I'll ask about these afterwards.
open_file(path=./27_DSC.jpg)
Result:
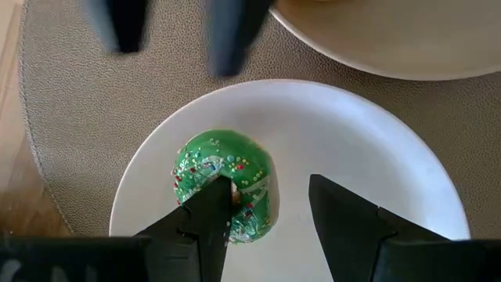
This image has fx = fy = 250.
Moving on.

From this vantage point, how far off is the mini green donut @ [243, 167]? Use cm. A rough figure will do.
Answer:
10
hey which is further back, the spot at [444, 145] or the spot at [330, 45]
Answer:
spot at [444, 145]
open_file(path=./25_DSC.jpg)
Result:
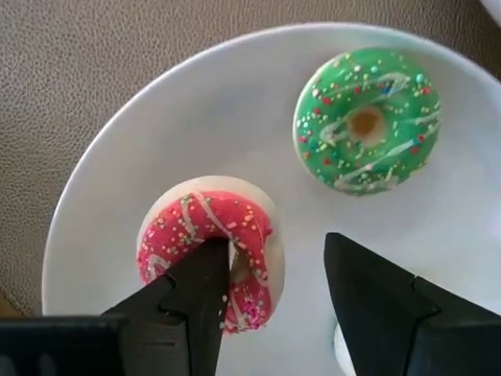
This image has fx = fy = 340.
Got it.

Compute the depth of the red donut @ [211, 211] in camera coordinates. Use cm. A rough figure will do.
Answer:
10
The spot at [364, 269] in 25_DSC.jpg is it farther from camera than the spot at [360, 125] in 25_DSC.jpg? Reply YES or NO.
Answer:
NO.
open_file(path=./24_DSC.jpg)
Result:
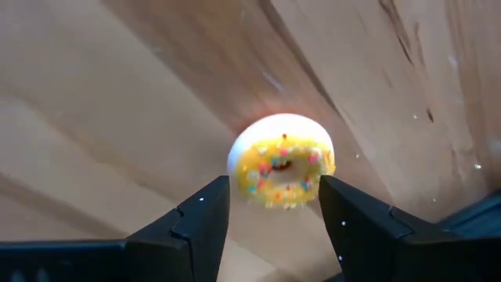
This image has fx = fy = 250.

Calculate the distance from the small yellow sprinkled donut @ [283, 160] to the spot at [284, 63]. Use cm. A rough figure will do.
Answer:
4
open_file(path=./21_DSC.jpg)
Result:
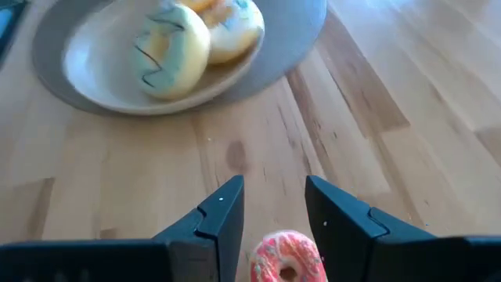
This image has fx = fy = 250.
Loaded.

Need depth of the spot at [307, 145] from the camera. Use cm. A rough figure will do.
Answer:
22
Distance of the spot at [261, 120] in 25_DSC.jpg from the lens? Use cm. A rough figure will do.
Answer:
12
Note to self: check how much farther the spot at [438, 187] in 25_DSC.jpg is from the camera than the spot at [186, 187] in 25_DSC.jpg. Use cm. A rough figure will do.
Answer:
3
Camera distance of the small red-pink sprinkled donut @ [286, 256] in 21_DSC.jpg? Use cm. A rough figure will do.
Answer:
16
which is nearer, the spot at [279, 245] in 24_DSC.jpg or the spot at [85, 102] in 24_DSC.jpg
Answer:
spot at [85, 102] in 24_DSC.jpg
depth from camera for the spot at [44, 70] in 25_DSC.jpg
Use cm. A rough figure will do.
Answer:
12
